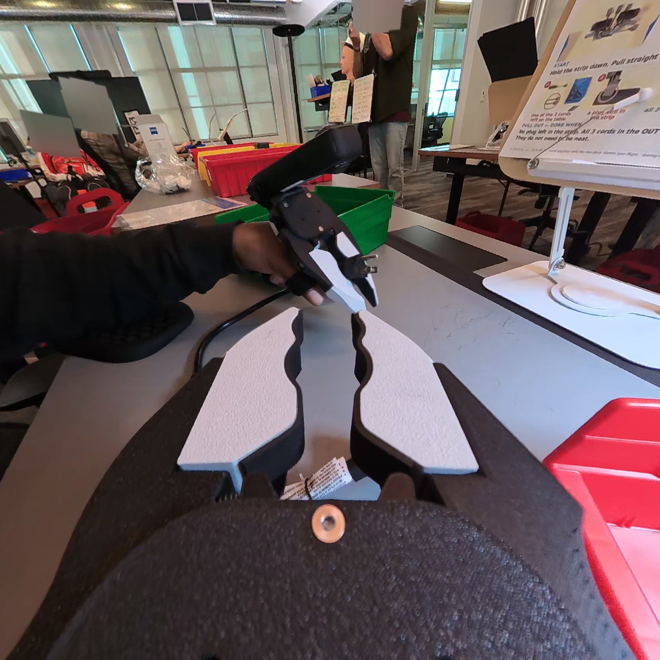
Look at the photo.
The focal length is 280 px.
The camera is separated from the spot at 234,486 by 6.4 centimeters.
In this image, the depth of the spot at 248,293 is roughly 46.9 centimeters.
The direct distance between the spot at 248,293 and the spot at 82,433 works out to 27.9 centimeters.
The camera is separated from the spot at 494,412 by 25.1 centimeters.
